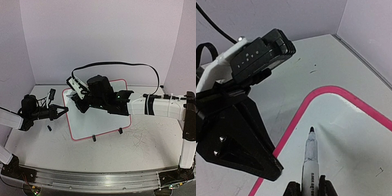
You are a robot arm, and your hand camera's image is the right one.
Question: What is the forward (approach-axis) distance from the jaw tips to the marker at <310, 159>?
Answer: 0.7 inches

